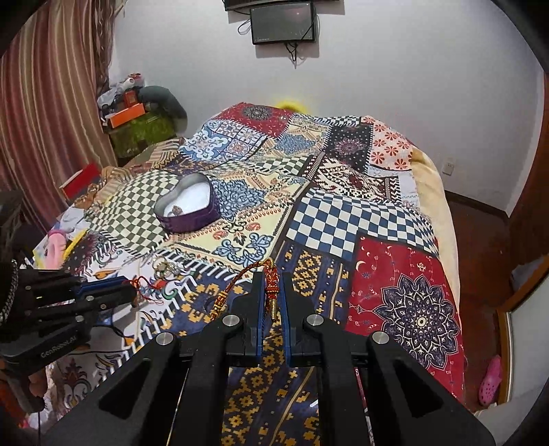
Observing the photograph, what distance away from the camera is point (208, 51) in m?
1.12

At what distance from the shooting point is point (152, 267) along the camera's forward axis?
20.9cm

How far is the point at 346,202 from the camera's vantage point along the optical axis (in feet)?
1.00

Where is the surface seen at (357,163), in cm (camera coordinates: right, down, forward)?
(24.6, -17.4, 52.4)

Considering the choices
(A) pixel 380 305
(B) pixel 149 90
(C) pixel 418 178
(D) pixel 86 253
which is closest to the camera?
(A) pixel 380 305

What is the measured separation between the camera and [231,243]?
0.770 feet

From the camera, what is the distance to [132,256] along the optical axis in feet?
0.85

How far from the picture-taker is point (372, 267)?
22.7cm

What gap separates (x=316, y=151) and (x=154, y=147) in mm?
998

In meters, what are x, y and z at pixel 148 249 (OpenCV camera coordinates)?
(-0.172, 0.033, 0.271)

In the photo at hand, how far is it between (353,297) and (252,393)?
143 mm

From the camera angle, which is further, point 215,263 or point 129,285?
point 215,263

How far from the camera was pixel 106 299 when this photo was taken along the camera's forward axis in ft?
0.42

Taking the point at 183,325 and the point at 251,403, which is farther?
the point at 183,325

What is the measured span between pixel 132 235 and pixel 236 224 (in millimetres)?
193

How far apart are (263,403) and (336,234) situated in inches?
8.16

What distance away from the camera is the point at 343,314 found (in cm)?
18.1

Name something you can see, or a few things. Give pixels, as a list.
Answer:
- red-and-gold cord bracelet (271,285)
